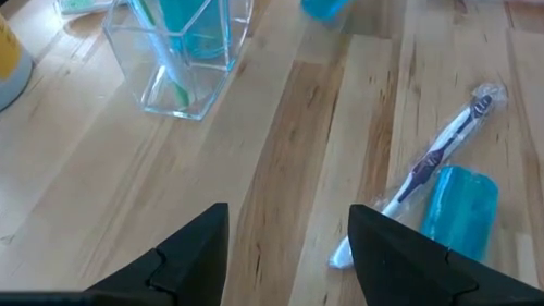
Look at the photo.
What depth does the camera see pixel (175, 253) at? approximately 71 millimeters
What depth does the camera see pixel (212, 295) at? approximately 85 millimeters
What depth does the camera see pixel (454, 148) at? approximately 262 millimeters
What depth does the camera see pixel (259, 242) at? approximately 221 millimeters
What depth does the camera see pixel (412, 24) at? approximately 353 millimeters
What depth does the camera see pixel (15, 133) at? approximately 270 millimeters
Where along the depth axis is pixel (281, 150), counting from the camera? approximately 263 millimeters
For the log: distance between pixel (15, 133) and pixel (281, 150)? approximately 212 millimeters
